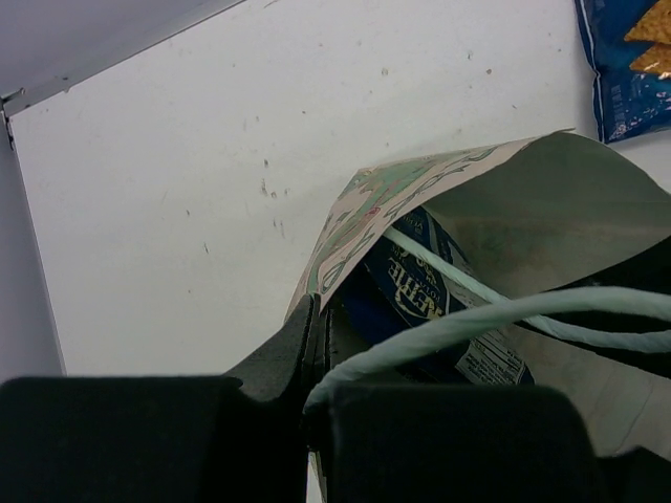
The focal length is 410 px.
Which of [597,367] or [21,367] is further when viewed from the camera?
[21,367]

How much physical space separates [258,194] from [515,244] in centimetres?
27.2

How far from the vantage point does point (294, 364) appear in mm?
89

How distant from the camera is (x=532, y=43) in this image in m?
0.418

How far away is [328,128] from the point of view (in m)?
0.450

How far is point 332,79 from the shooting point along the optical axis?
0.456 m

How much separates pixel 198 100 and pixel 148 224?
160 mm

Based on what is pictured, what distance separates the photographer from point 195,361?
45.1 cm

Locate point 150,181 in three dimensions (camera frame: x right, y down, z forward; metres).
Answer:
(-0.230, -0.087, 0.486)

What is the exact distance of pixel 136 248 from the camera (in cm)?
48.0

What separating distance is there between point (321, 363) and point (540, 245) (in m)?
0.308

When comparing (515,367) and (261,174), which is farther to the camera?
(261,174)

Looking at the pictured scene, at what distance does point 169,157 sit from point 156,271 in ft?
0.448

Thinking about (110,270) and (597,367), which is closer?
(597,367)

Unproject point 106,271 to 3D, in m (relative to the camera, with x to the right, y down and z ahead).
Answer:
(-0.282, 0.020, 0.484)

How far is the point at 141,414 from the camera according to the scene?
0.033m

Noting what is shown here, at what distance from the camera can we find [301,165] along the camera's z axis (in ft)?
1.482

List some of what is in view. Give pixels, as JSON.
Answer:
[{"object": "white string handle", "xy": [503, 308]}]
